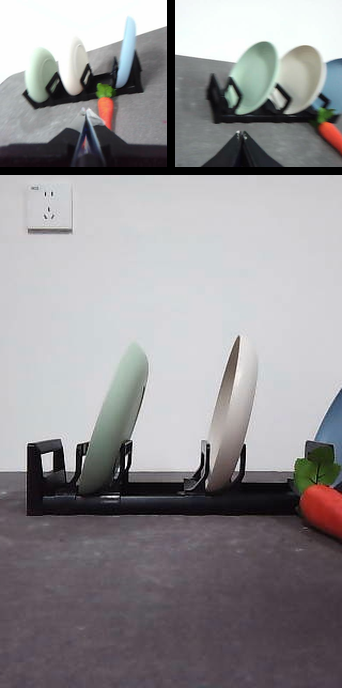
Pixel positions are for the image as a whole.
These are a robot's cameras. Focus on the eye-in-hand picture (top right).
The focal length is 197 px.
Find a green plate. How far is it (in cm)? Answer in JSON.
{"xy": [254, 77], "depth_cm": 55.3}
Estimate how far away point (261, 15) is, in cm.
80.3
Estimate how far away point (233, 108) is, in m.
0.487
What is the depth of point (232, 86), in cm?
56.7
